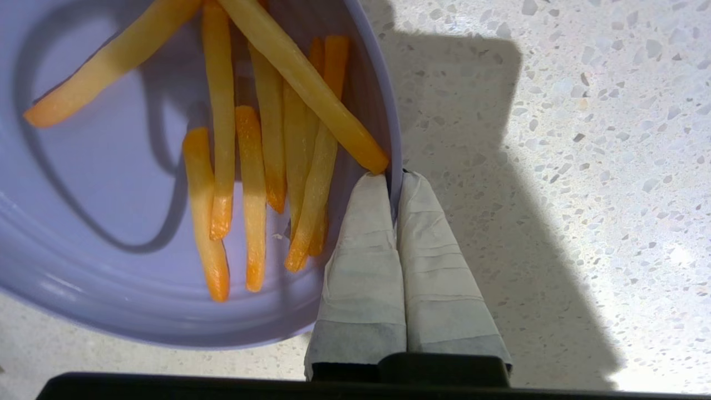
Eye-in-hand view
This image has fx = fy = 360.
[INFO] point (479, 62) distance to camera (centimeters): 12.1
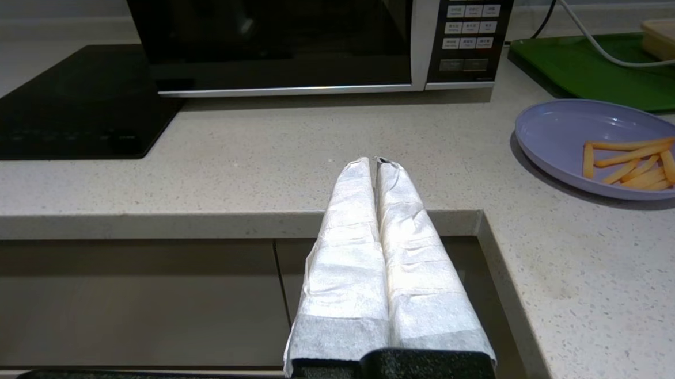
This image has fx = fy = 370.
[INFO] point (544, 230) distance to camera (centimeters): 35.2
